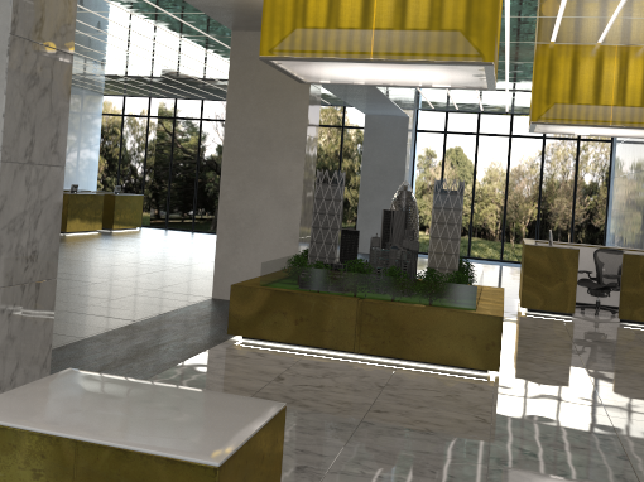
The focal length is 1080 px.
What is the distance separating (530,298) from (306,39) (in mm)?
11883

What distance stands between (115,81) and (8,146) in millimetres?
33712

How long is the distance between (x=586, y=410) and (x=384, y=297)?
3.20 metres

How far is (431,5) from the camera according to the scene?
15346 millimetres

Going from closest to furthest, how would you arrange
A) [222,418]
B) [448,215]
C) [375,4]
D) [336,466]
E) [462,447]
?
[222,418]
[336,466]
[462,447]
[375,4]
[448,215]

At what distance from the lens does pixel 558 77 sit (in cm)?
2580

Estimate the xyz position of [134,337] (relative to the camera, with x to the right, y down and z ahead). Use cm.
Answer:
(-264, 141, 1555)

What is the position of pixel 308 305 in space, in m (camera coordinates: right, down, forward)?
(-0.23, 0.92, 16.07)

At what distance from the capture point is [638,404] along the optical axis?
15093mm

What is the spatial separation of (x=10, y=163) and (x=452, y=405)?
22.3 ft

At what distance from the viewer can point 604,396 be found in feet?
50.4

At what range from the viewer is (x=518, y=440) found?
11.9 meters

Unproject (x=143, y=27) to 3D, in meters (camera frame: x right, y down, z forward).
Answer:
(-4.10, -5.09, 25.52)

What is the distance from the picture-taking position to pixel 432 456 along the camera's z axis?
1064 cm

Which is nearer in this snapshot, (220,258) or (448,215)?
(448,215)

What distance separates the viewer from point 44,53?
8688mm

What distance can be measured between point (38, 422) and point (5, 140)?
3.72 m

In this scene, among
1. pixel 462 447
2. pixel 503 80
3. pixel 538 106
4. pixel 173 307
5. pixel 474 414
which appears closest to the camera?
pixel 462 447

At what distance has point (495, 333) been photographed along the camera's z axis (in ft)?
51.6

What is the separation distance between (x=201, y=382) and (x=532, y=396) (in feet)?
14.0

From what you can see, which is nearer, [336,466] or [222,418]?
[222,418]

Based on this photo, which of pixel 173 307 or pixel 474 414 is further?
pixel 173 307

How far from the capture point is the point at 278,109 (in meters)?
21.7
